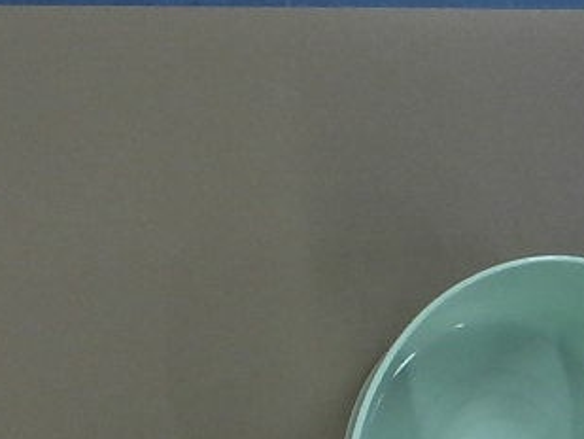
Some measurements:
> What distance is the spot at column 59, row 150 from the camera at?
That's 25.2 cm.
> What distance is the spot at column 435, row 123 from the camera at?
That's 27.6 cm.
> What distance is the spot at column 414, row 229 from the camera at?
That's 27.1 cm.
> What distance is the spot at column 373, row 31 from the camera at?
That's 27.6 cm.
